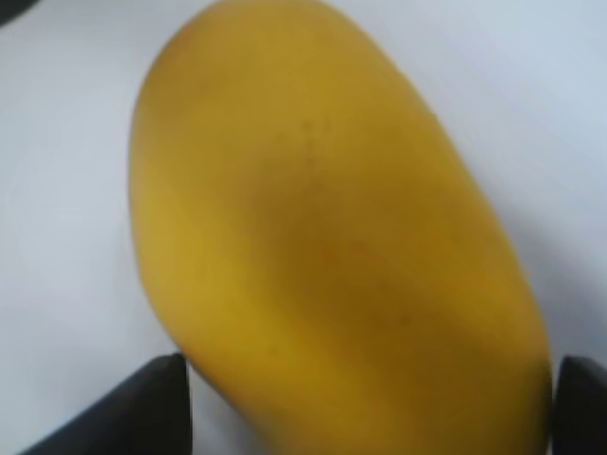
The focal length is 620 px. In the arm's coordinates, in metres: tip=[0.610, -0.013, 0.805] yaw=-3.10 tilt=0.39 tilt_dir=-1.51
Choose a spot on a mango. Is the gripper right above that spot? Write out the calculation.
Mango: at (332, 295)
Spot straight below the gripper: (367, 397)
Offset right in the picture ~ -0.006 m
Offset up in the picture ~ 0.021 m
Picture right, in the arm's axes = (cos(yaw), sin(yaw)) = (cos(-3.10), sin(-3.10)) = (-0.999, -0.042)
Picture up, in the arm's axes = (-sin(yaw), cos(yaw)) = (0.042, -0.999)
Move = offset right * picture right + offset up * picture up = -0.006 * (-0.999, -0.042) + 0.021 * (0.042, -0.999) = (0.007, -0.021) m
New position = tip + move = (0.610, -0.013) + (0.007, -0.021) = (0.617, -0.034) m
Length of the move = sqrt(0.007**2 + (-0.021)**2) = 0.022 m
Lined up (within 0.02 m)? 0.022 >= 0.02, so no
